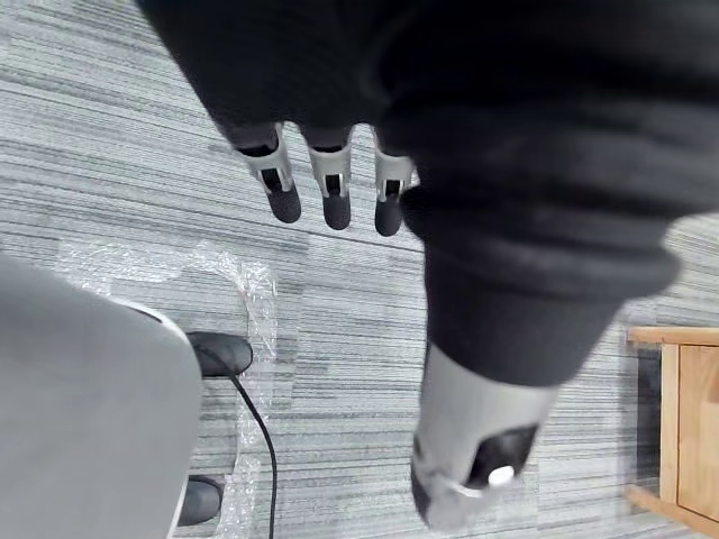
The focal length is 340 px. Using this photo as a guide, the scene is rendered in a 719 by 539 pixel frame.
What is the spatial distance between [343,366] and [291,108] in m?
0.58

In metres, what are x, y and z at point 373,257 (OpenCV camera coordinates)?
(0.013, -0.047, 0.661)

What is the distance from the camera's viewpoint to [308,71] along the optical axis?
2.60 inches

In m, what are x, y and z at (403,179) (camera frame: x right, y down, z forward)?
(0.016, -0.045, 0.147)

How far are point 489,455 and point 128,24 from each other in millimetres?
798

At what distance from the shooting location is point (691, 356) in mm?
705

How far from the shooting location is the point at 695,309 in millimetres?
1023

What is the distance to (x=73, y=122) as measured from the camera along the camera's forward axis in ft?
1.71

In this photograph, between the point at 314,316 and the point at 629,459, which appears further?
the point at 629,459

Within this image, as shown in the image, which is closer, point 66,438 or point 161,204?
point 66,438

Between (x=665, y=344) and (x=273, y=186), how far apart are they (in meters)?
0.94

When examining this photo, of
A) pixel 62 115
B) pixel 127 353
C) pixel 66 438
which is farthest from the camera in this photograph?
pixel 62 115

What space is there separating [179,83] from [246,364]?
48.6 centimetres

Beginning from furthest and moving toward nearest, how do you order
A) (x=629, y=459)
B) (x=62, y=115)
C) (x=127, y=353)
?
1. (x=629, y=459)
2. (x=62, y=115)
3. (x=127, y=353)

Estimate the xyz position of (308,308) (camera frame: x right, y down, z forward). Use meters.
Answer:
(-0.104, 0.047, 0.604)

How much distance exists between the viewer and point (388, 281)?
66.8cm

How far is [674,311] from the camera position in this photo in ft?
3.21

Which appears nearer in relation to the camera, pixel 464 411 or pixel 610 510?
pixel 464 411

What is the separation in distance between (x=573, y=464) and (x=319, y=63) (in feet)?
3.29

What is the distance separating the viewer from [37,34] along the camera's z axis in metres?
0.52

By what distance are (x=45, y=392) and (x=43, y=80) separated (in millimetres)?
643

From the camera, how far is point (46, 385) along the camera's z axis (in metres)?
0.13

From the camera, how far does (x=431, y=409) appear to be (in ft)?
0.25
